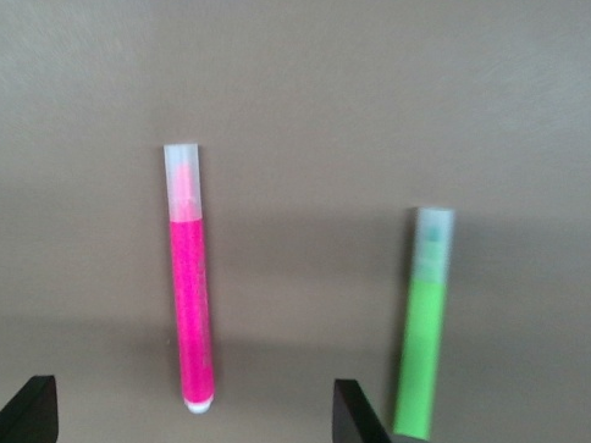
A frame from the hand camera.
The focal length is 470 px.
> From the viewpoint of someone standing in front of the camera but facing toward the lens, on which side, right or left, does the magenta-pink pen located at 186,220 sit relative to the green pen located at 432,222?
A. left
B. right
B
> To crop this photo so the green pen located at 432,222 stays in but the magenta-pink pen located at 186,220 is cut off, which side should I trim from, left or right?
A. left
B. right
A
